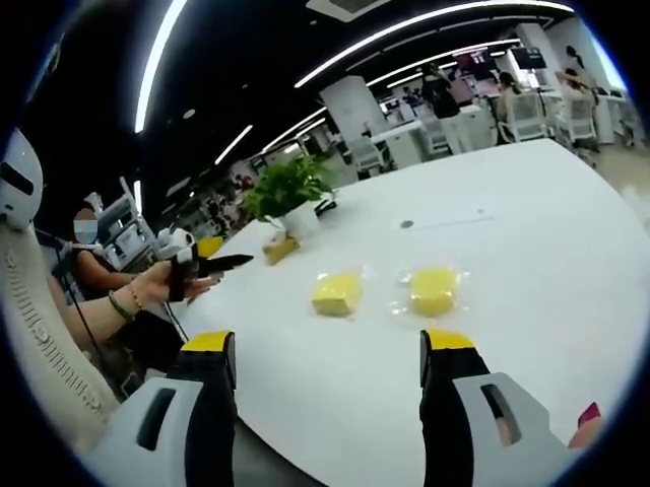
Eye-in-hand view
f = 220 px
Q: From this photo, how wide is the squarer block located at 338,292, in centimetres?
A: Around 10.2 centimetres.
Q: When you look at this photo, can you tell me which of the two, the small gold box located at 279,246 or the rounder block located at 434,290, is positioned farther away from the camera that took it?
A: The small gold box.
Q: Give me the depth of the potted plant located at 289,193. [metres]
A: Around 0.782 metres.
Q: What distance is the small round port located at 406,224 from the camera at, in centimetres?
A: Around 57.7 centimetres.
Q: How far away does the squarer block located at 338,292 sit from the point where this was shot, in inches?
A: Around 16.3 inches.
